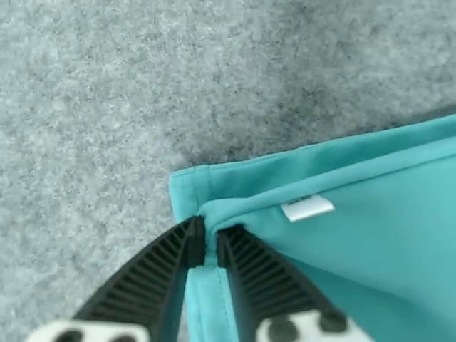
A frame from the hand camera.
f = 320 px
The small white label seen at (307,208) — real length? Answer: approximately 1.8 cm
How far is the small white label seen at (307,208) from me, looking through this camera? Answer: approximately 12.0 cm
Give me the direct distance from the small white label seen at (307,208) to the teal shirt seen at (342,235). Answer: approximately 2.0 cm
